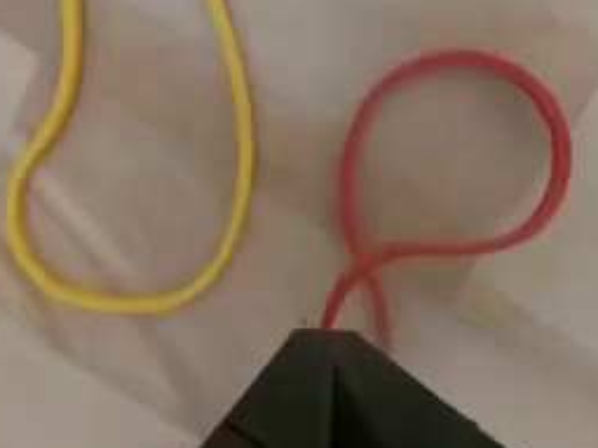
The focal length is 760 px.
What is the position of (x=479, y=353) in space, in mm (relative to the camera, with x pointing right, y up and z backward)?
(30, -21, -127)

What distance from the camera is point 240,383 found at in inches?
5.29

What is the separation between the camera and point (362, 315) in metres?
0.128

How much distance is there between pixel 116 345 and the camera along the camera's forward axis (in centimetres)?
13.6

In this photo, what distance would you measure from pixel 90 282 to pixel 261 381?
59mm

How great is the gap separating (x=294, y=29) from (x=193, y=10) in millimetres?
16

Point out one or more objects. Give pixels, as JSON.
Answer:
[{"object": "yellow band", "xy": [245, 109]}, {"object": "red band", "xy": [345, 301]}]

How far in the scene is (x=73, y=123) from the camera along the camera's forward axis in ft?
0.418

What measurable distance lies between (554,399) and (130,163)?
0.081 metres

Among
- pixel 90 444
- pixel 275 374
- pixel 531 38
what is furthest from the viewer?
pixel 90 444

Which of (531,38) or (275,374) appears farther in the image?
(531,38)

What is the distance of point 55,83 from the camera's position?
0.414ft

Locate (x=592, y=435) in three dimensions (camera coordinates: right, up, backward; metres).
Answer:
(0.048, -0.035, -0.128)

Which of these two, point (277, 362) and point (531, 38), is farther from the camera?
point (531, 38)

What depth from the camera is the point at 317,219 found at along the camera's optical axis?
0.411ft

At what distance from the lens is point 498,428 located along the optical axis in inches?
5.11

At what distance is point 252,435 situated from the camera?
72 mm

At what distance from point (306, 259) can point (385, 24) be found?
4.0 cm
